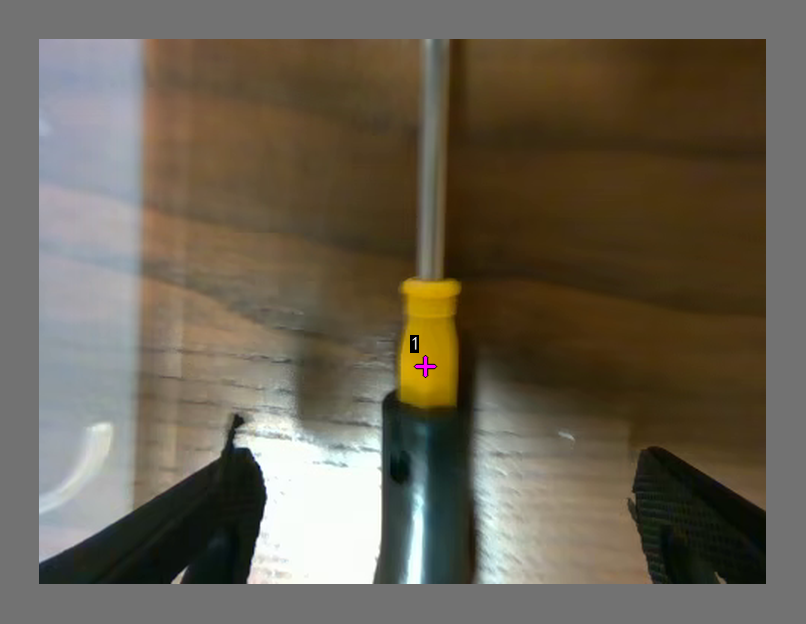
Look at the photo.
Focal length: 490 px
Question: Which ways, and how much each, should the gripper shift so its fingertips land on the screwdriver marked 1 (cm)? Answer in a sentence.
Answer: My fingers reach the screwdriver marked 1 once I move 0.4 cm to the left, 2.2 cm up and 1.0 cm forward.

